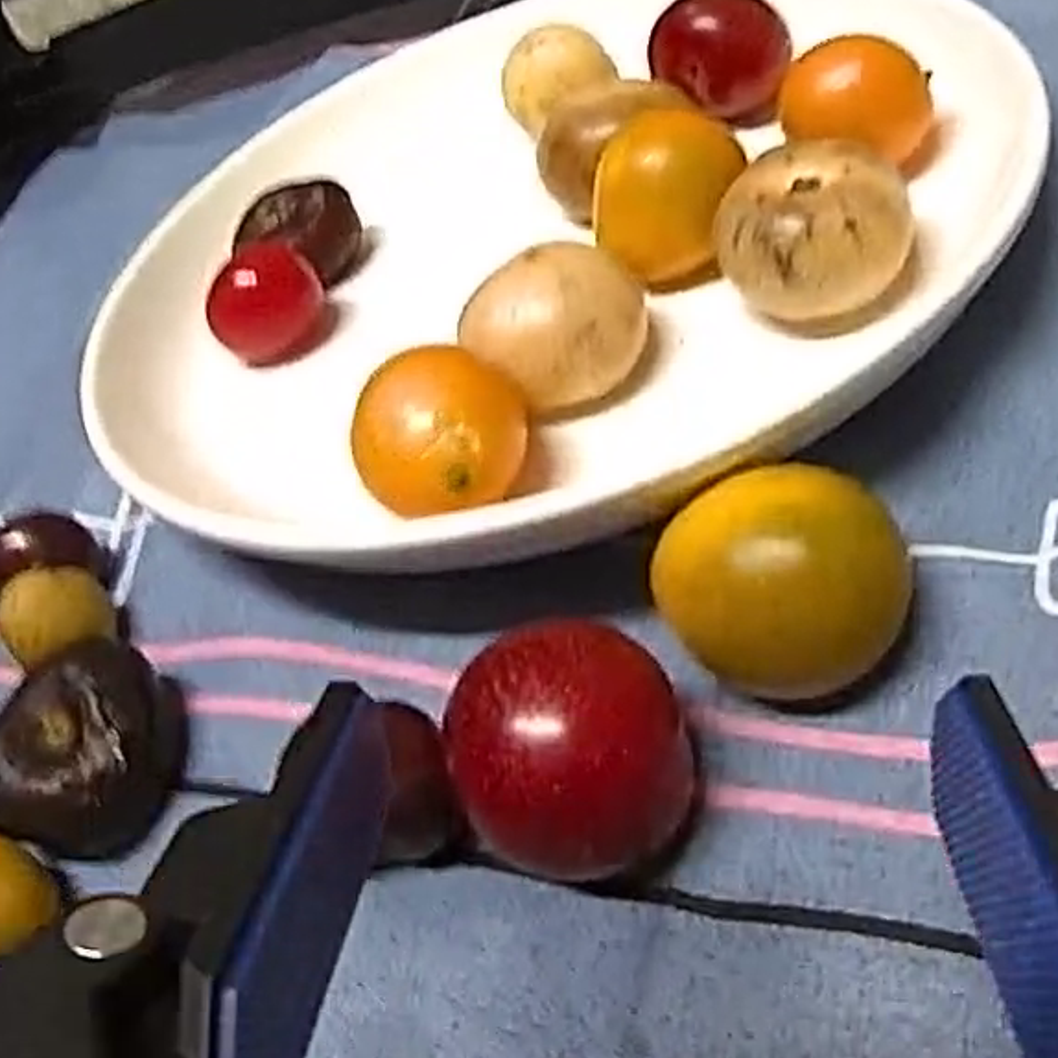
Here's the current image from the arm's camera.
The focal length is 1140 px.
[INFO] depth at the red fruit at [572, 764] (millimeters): 154
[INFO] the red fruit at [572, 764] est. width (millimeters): 35
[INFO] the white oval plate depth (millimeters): 265
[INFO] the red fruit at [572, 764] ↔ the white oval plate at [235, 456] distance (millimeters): 150
